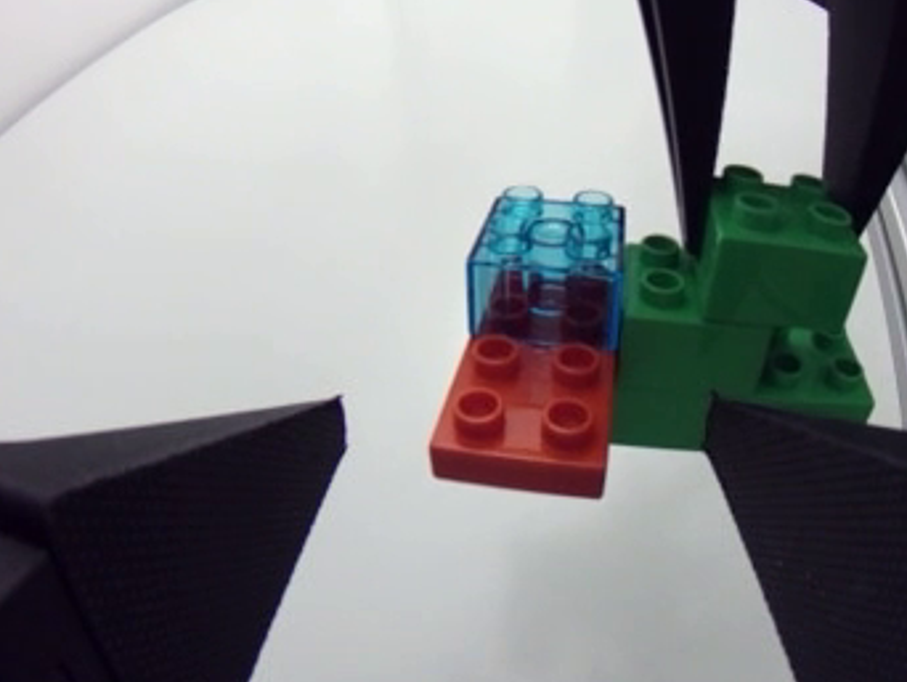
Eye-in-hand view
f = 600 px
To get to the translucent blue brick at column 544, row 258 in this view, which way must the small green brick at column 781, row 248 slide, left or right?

left

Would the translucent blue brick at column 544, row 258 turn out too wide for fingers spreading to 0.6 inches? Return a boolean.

true

